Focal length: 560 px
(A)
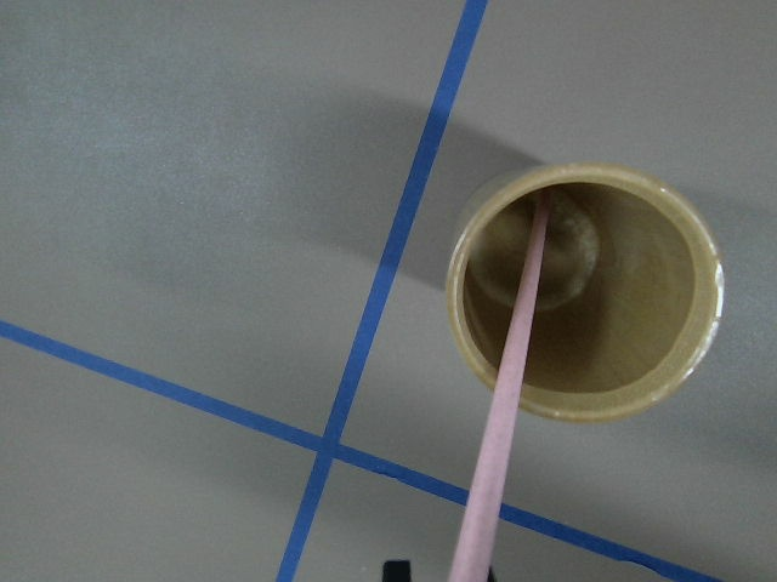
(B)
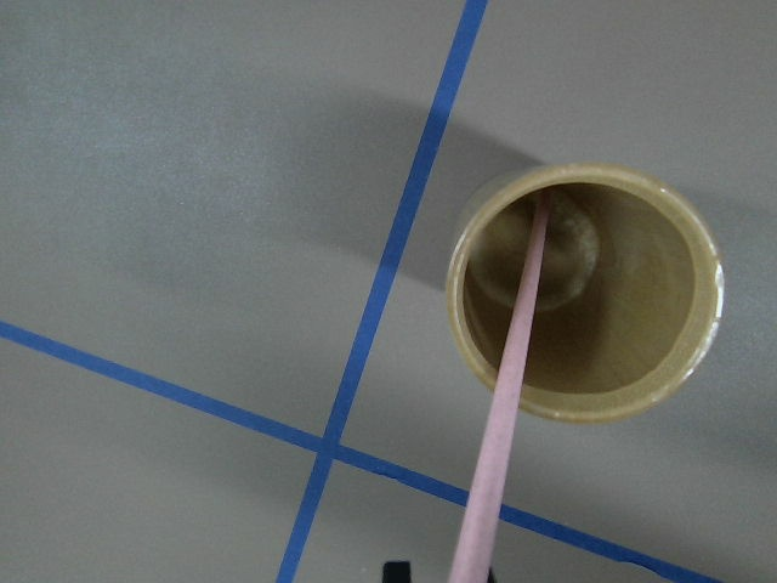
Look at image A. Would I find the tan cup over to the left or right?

Right.

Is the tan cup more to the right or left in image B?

Right.

